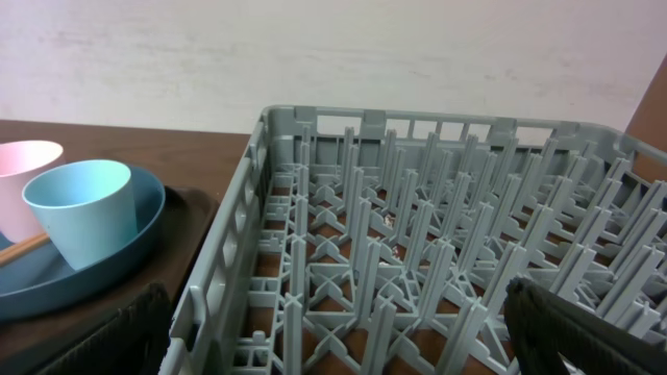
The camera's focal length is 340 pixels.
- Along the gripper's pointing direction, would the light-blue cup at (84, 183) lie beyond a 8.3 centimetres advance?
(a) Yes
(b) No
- a
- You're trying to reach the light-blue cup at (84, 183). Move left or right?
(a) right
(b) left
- b
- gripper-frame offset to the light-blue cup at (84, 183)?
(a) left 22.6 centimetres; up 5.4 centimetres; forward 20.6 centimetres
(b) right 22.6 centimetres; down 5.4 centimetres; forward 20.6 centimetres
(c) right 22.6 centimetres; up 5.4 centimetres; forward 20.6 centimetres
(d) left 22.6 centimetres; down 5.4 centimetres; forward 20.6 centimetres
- d
